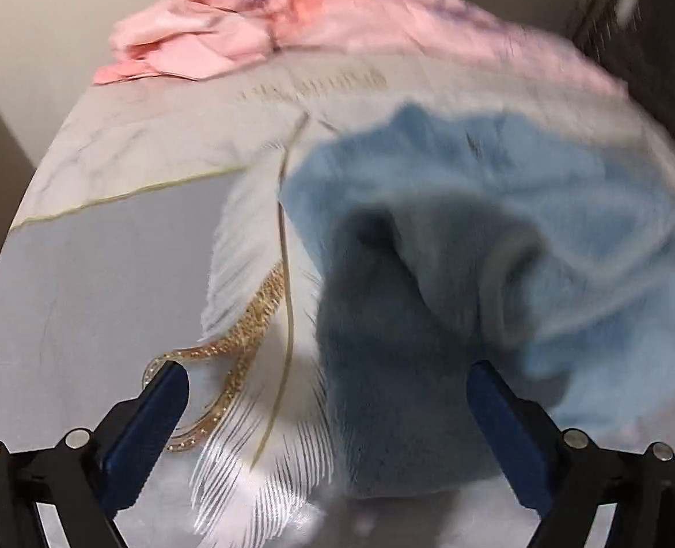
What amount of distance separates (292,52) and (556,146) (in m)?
0.370

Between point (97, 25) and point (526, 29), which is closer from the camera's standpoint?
point (97, 25)

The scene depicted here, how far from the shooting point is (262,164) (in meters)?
0.282

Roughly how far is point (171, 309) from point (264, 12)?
44.2 cm

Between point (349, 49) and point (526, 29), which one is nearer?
point (349, 49)

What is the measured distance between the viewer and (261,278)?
21.8 centimetres

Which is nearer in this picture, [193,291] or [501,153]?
[193,291]

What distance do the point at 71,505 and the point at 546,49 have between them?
799mm

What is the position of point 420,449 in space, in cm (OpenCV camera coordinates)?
(3.6, 7.4, 13.5)

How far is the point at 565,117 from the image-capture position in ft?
1.225

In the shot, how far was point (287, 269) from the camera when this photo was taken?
223mm

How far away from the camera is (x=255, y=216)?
24.7 cm

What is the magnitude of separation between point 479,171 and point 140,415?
283 millimetres

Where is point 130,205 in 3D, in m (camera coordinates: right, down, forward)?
(-0.170, -0.057, 0.253)

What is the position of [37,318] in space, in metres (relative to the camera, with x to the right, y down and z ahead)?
(-0.217, 0.034, 0.187)

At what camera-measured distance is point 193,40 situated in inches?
14.37

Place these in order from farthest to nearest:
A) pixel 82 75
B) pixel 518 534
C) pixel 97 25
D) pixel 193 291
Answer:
pixel 82 75 > pixel 97 25 > pixel 193 291 > pixel 518 534

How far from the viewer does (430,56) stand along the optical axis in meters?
0.439

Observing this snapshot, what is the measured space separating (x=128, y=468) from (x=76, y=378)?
0.155 meters

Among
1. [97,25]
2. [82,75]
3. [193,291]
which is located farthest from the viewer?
[82,75]

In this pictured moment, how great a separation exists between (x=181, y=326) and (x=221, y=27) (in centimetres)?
39.9

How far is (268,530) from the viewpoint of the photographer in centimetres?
13.5

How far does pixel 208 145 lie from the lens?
0.984 feet
